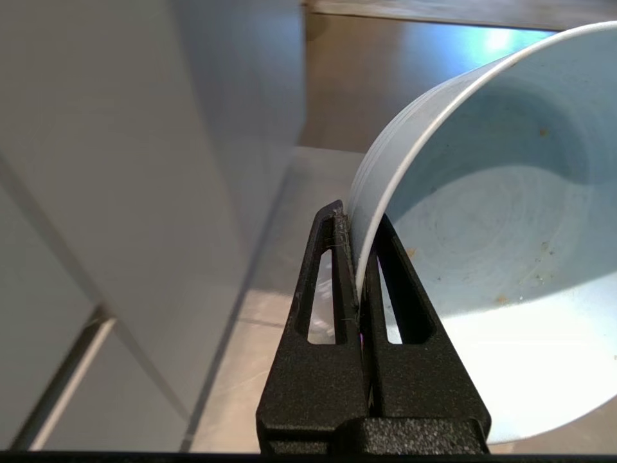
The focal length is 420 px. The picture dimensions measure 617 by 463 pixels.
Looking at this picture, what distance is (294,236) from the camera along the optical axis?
1010mm

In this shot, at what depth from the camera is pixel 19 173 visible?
0.282 meters

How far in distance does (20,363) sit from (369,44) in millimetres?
1707

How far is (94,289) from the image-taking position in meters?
0.375

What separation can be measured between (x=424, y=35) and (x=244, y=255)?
1.424m

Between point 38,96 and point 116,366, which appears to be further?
point 116,366

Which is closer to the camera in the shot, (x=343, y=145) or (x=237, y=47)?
(x=237, y=47)

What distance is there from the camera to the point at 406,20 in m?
1.852

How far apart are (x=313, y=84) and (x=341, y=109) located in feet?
0.627

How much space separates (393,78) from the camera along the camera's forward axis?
1.515 metres

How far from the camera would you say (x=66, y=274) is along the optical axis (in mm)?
337

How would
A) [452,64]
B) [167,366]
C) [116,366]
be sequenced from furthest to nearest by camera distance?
[452,64]
[167,366]
[116,366]

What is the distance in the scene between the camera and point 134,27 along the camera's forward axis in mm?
378

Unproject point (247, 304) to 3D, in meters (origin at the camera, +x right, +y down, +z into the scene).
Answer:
(-0.130, 0.157, 0.899)

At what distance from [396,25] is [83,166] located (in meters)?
1.800

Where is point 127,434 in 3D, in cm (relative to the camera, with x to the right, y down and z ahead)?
(-19.8, 22.3, 45.5)

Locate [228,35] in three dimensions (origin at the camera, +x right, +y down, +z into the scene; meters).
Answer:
(-0.110, -0.269, 0.577)

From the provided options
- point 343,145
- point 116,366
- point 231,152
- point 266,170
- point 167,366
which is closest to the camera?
point 116,366

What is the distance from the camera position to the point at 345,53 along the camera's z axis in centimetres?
165.7

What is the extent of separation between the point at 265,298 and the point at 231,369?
0.168 m

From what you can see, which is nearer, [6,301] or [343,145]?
[6,301]

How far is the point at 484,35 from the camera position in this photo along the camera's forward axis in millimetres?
1734

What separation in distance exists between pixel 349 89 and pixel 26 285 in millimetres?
1330
